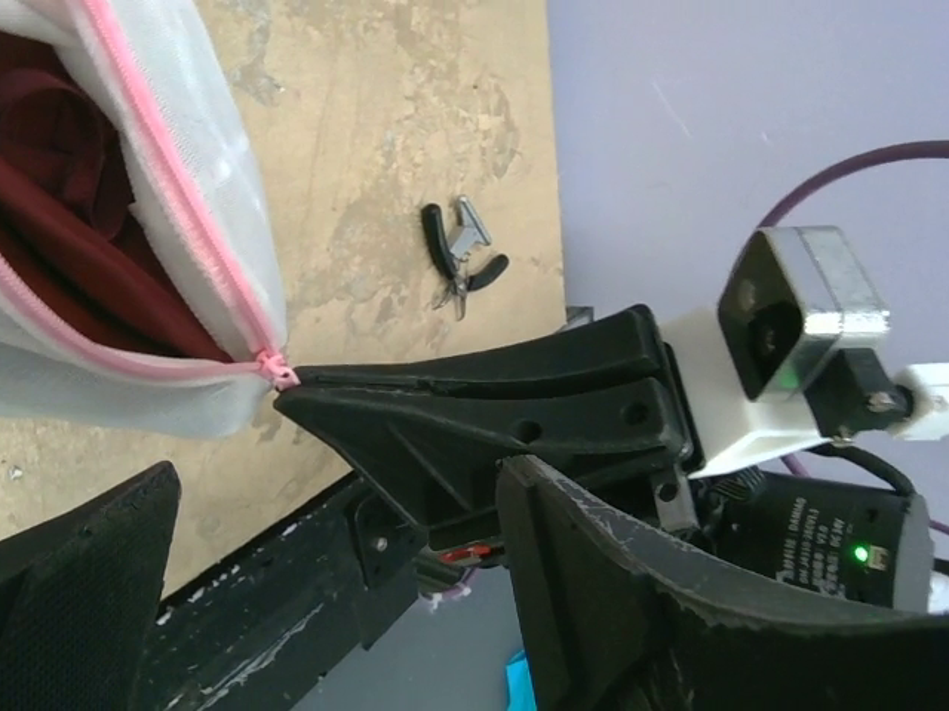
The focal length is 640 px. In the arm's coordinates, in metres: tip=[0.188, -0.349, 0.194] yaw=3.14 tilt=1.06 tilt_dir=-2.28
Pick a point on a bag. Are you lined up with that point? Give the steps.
Bag: pixel (46, 137)
Going straight down, the gripper lands at: (28, 388)
Gap right in the image ≈ -0.032 m (measured parallel to the ground, though from here the point appears right of the landing spot)
Gap up in the image ≈ 0.082 m
Image right, in the arm's axes = (cos(yaw), sin(yaw)) = (cos(3.14), sin(3.14)) = (-1.000, 0.002)
Image up, in the arm's axes = (-sin(yaw), cos(yaw)) = (-0.002, -1.000)
Move = gap right × image right + gap up × image up = -0.032 × (-1.000, 0.002) + 0.082 × (-0.002, -1.000) = (0.032, -0.082) m
New position = tip + move = (0.188, -0.349) + (0.032, -0.082) = (0.220, -0.431) m
Distance to move = √(0.032² + (-0.082)²) = 0.088 m
Lined up (within 0.02 m)? 0.088 ≥ 0.02, so no
